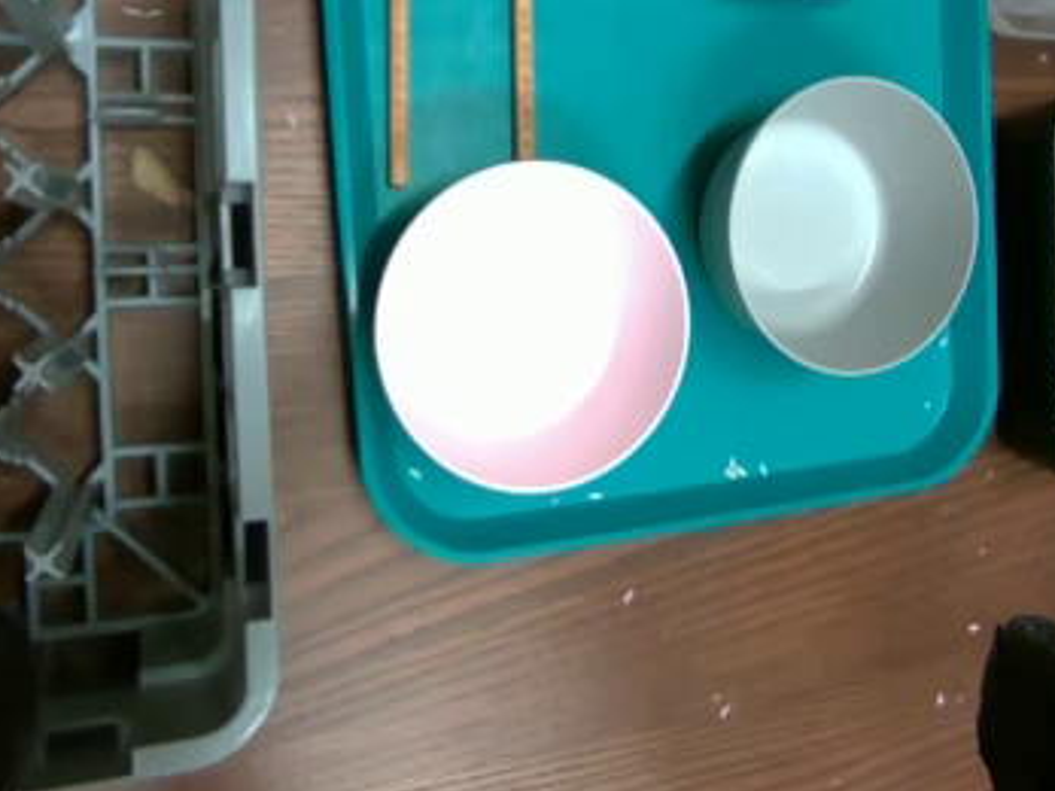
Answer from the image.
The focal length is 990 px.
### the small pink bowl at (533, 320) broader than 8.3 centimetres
Yes.

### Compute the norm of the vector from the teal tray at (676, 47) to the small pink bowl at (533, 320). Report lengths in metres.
0.135

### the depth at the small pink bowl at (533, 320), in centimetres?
38.9

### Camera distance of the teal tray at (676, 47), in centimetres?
42.0

